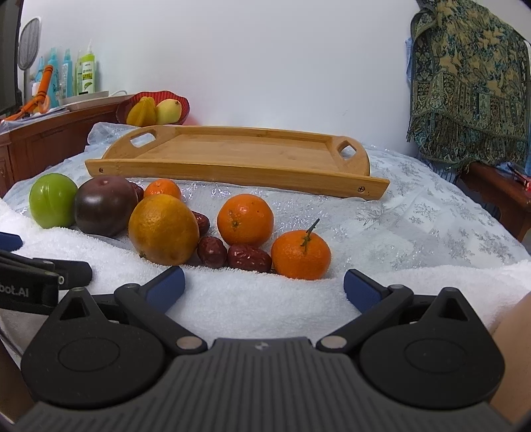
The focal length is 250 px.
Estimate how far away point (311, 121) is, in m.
0.736
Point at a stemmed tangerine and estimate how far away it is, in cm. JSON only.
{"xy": [301, 254], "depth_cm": 14.8}
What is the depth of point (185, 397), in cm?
3.7
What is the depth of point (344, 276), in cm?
15.0
